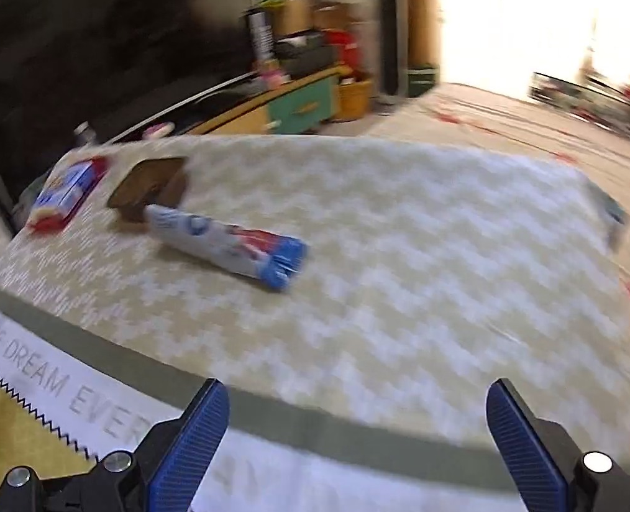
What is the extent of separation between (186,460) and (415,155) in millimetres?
289

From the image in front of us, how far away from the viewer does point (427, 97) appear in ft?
6.545

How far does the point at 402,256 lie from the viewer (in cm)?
24.7

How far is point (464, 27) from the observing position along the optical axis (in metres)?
2.154

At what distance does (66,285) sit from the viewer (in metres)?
0.279

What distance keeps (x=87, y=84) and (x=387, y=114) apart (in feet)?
5.451

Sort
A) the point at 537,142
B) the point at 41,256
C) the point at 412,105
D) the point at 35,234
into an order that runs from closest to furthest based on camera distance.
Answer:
the point at 41,256 < the point at 35,234 < the point at 537,142 < the point at 412,105

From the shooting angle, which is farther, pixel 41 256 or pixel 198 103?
pixel 198 103

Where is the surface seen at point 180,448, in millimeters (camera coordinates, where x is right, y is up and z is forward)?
(-33, -44, 77)

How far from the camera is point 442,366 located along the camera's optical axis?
18.4 centimetres

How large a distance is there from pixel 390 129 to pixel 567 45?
4.836ft

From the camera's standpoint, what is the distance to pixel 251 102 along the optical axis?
5.400ft

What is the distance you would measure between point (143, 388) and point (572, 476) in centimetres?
21.1

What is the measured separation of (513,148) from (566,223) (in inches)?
56.23

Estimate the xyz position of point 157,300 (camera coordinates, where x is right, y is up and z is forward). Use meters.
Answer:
(-0.110, -0.029, 0.249)

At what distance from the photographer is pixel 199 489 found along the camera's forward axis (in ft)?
0.493

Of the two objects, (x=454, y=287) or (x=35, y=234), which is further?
(x=35, y=234)

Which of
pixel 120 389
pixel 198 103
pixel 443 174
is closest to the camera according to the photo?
pixel 120 389

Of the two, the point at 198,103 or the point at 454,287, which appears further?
the point at 198,103

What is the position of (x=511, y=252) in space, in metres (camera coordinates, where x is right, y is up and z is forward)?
(0.129, 0.004, 0.230)

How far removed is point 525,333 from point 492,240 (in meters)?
0.075

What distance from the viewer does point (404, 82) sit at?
223.6 cm

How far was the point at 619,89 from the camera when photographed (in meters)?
1.609
